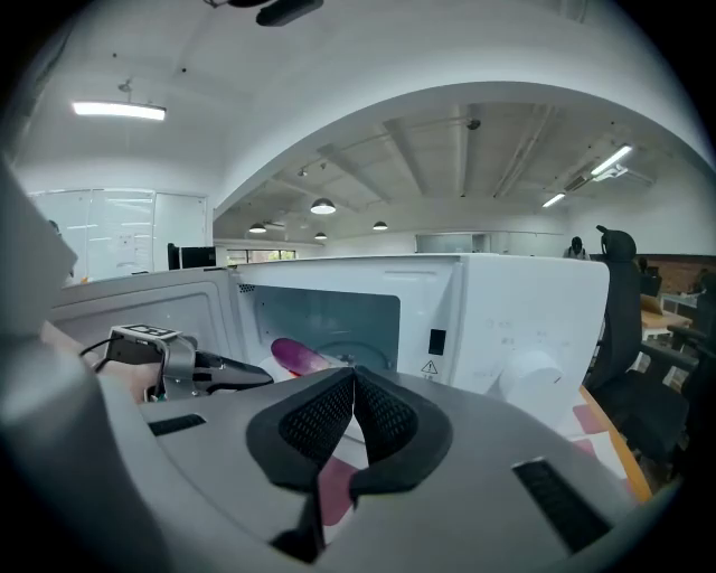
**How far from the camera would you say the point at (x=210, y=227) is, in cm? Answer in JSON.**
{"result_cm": 236.4}

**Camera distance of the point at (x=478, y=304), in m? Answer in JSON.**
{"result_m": 0.080}

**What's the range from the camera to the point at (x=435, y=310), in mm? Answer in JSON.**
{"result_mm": 119}

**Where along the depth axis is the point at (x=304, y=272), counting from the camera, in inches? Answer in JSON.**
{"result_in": 6.9}

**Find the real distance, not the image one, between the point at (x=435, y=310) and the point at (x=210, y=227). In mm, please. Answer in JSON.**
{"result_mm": 3610}

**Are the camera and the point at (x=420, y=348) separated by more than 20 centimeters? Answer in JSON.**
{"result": false}

